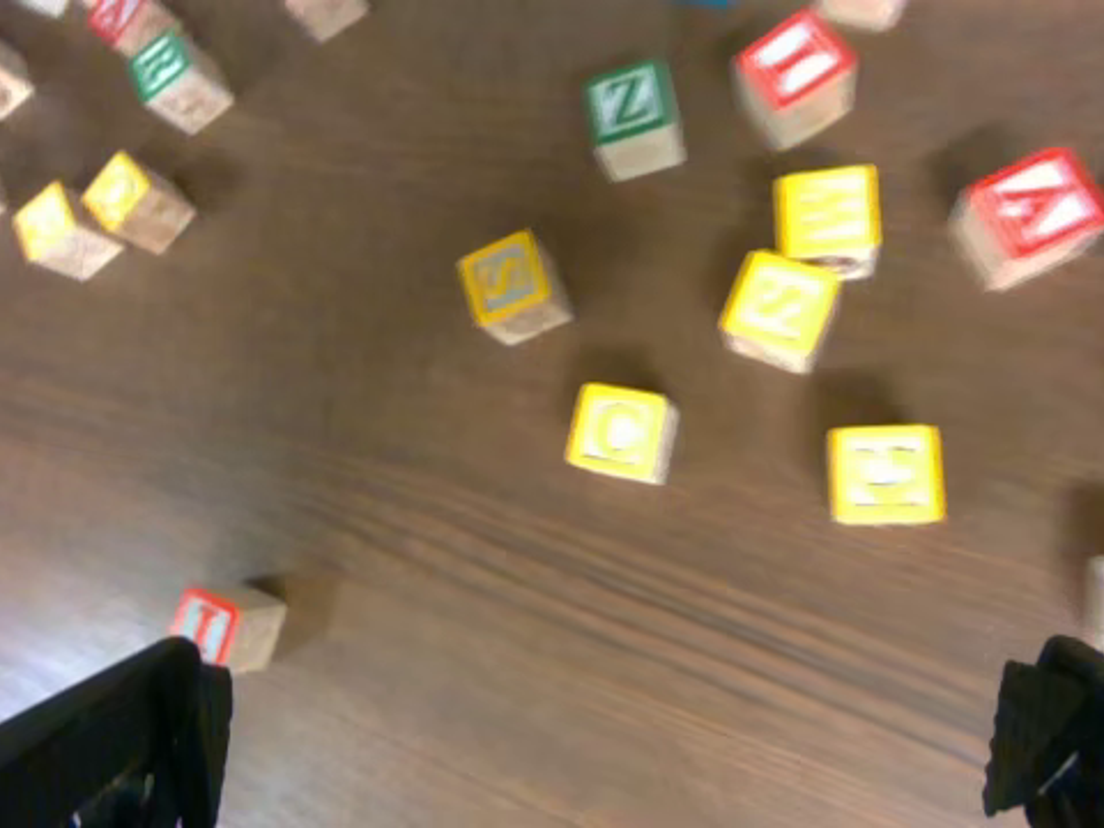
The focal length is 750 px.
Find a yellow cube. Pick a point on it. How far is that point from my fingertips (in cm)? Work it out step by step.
Where the fingertips would meet: pixel (571, 686), depth: about 9.5 cm
Yellow cube: pixel (884, 456), depth: about 24.2 cm
Ahead = object depth - fingertip depth = 24.2 - 9.5 = 14.7 cm
Right of the fingertips: about 10.1 cm
Down from the fingertips: about -2.0 cm
Straight-line distance = sqrt(ahead^2 + right^2 + down^2) = sqrt(14.7^2 + 10.1^2 + (-2.0)^2) = 17.9 cm
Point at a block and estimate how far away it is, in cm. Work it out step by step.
Location: (511, 277)
Edges: (493, 245), (532, 333)
Span in the image = sqrt((532 - 493)^2 + (333 - 245)^2) = 96 px
Physical span: about 3.8 cm
Distance from the camera = focal length * physical span / span in the image = 750 * 3.8 / 96 = 29.7 cm
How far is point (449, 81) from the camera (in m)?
0.357
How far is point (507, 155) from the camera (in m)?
0.340
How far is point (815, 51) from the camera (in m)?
0.276
